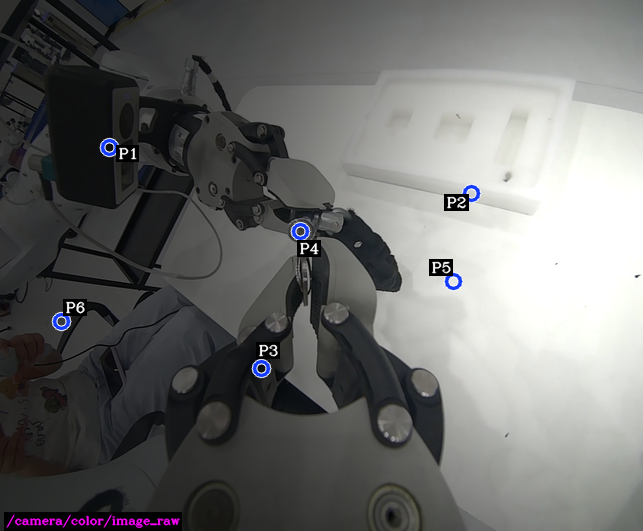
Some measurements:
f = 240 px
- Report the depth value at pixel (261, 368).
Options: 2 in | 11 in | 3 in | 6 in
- 3 in
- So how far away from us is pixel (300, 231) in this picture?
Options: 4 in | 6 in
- 6 in
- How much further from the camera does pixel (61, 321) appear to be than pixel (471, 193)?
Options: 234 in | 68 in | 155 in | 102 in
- 68 in
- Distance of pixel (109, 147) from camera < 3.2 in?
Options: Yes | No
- No
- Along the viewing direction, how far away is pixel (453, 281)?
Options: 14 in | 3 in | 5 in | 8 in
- 14 in
